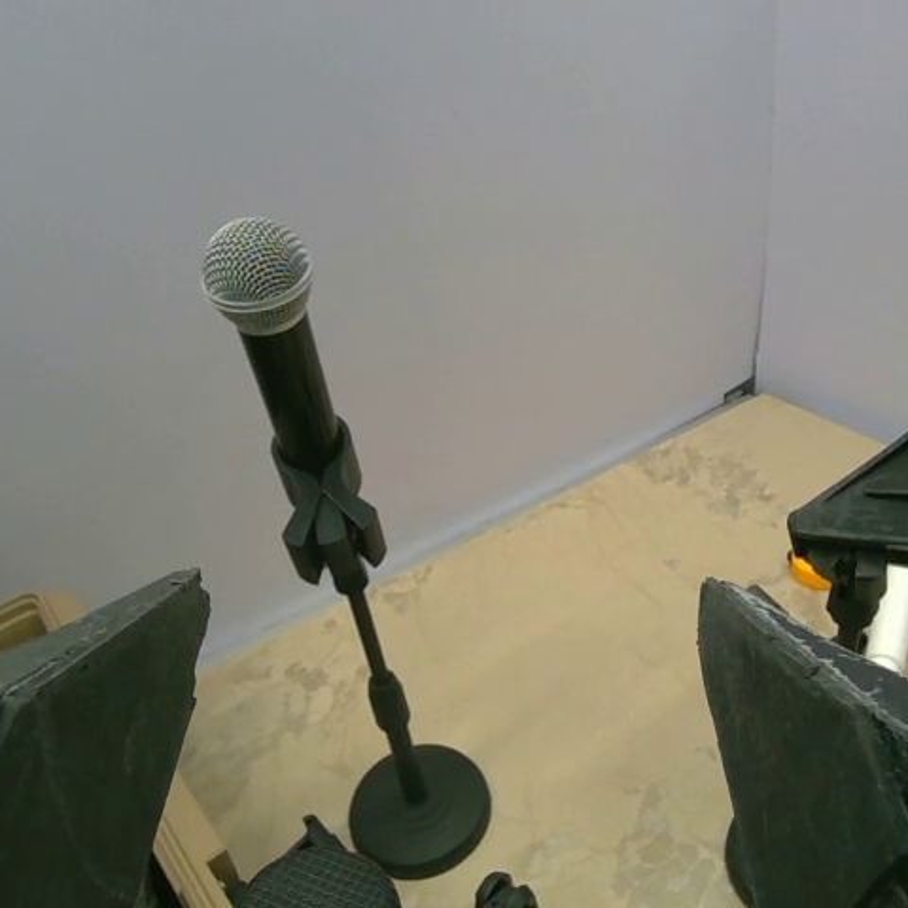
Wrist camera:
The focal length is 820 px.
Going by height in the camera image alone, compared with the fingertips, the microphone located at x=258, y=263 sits higher.
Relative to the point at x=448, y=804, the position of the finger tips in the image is higher.
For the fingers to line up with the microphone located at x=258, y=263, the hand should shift 10.1 centimetres left.
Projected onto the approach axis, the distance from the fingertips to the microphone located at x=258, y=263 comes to 23.5 centimetres.
